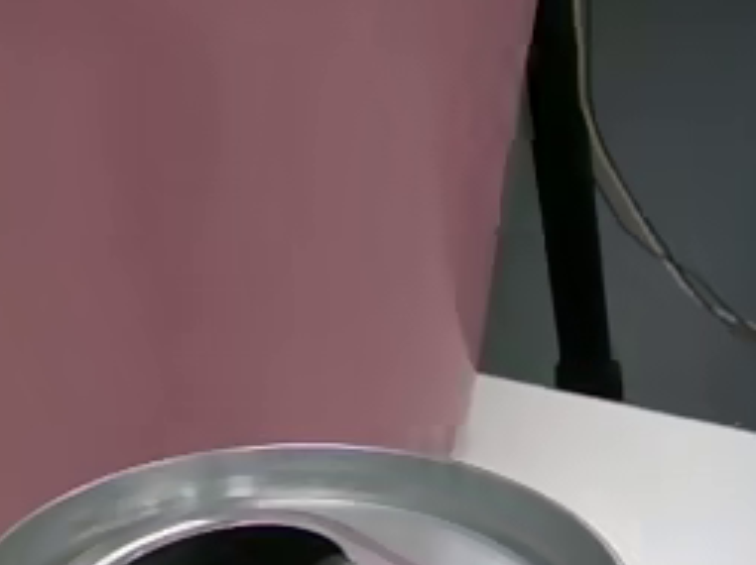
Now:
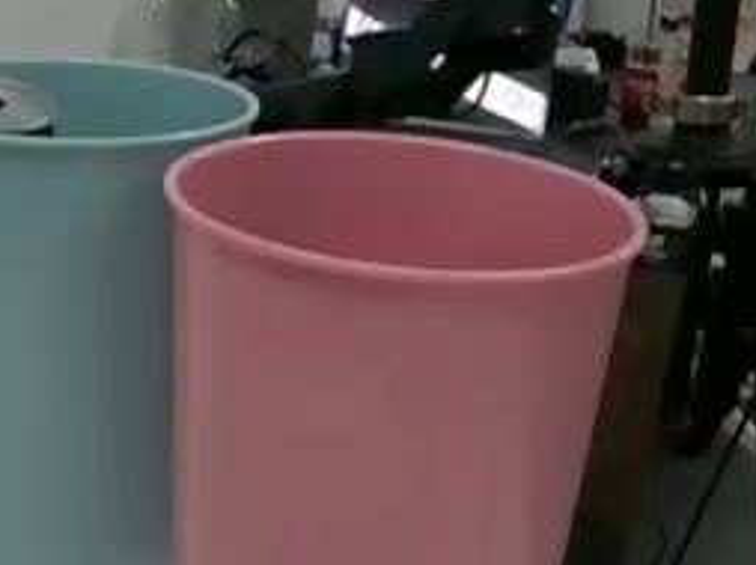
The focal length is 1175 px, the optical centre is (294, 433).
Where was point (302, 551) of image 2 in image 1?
[54, 222]
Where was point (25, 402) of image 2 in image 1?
out of view
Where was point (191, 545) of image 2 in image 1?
out of view
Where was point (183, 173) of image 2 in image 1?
out of view
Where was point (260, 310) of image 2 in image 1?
out of view
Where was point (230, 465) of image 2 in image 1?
out of view
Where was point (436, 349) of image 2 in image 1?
out of view
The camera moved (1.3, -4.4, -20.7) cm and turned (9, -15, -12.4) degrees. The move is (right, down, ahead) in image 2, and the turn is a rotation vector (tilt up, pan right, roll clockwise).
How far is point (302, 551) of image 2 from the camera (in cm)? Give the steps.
Same point in image 1: (54, 222)
Lens distortion: small
Corrected for the turn = (54, 222) rotated by (-9, 15, 12.4) degrees = (394, 398)
Disparity in y = 398 − 551 = -153 px
Pixels from centre = 398 − 433 = -35 px
Depth = (focal length × move down − pixels from centre × move ahead) ÷ disparity = (1175 × (-4.4) − (-35) × (-20.7)) ÷ (-153) = (-5170 − 724.5) ÷ (-153) = -5894.5 ÷ (-153) = 38.5 cm
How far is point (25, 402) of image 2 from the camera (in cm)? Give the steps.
Same point in image 1: out of view, so can't triangulate
Depth by eye ≈ 48.5 cm
